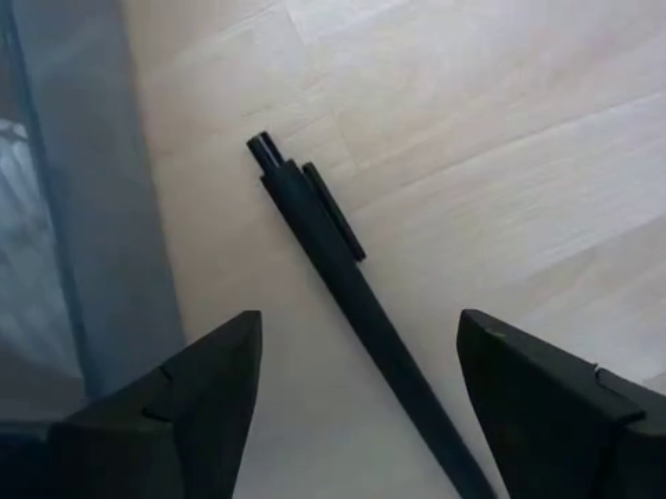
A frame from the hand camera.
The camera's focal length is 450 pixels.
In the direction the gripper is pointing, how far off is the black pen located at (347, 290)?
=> 2.5 cm
